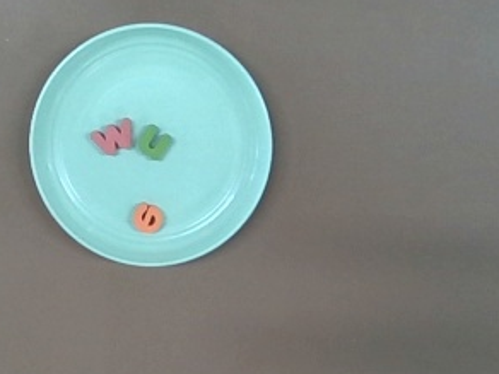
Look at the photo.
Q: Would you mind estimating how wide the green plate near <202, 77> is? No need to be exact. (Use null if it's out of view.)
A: 8in
